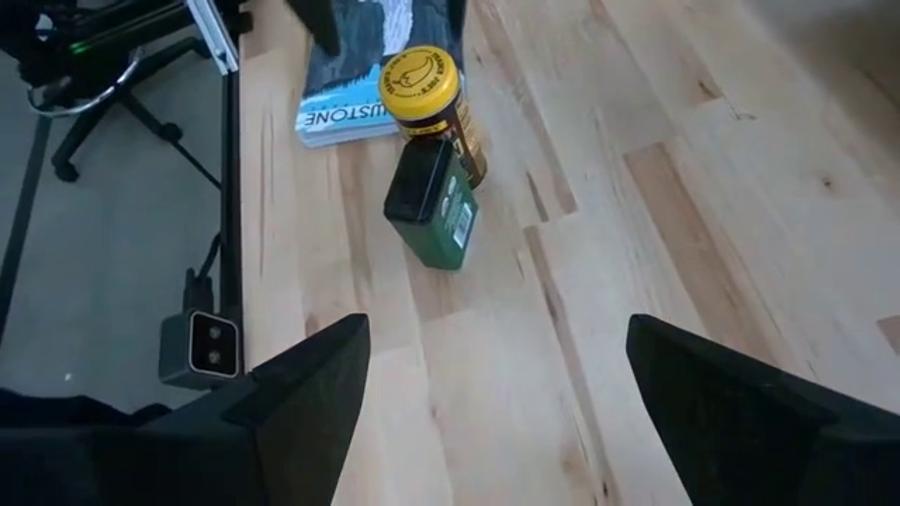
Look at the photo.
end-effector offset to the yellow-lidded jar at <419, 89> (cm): left by 3.4 / up by 5.3 / forward by 18.7
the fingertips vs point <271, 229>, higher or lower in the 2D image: lower
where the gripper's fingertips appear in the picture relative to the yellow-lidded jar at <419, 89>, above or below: below
